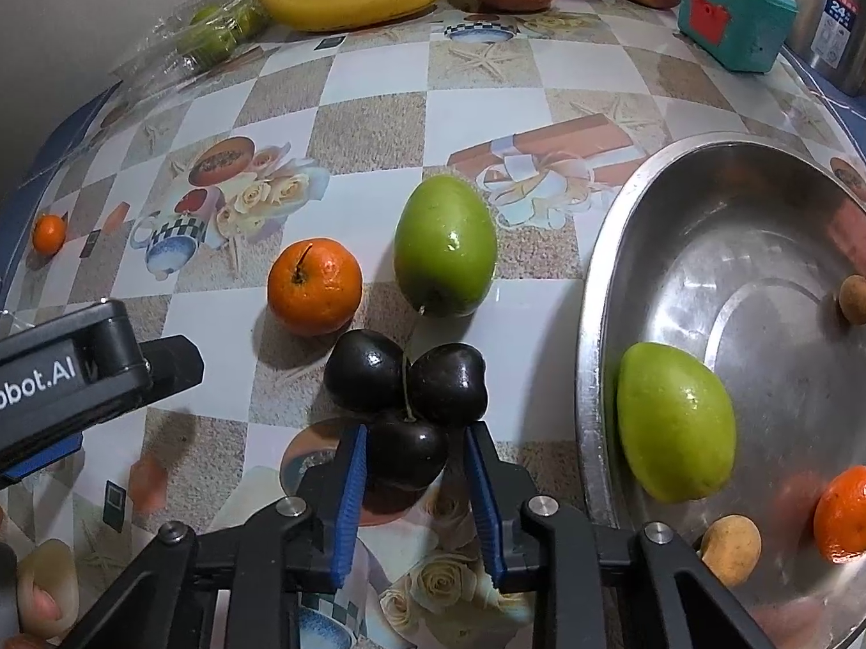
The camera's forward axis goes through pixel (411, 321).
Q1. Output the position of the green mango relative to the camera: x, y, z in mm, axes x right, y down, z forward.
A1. [11, -27, 120]

